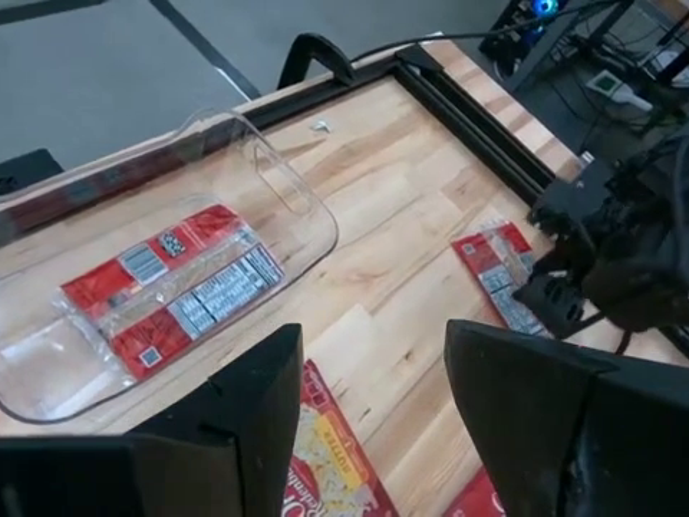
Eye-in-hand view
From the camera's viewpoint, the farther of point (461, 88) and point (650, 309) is point (461, 88).
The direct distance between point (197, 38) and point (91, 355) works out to 1.728 metres.
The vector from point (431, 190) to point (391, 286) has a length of 0.170 metres.
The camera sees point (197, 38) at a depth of 1.769 metres.
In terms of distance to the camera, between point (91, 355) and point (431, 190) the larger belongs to point (431, 190).
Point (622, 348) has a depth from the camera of 0.567 metres.
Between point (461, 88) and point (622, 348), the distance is 0.435 metres.
